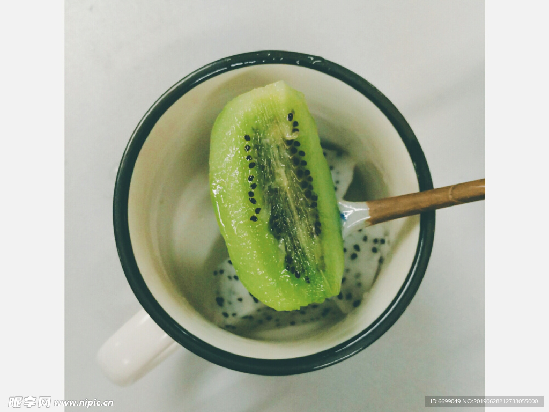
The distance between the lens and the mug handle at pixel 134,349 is 15.9 cm.
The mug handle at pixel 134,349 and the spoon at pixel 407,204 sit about 8.2 cm from each other.
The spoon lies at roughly 15.5 cm from the camera.
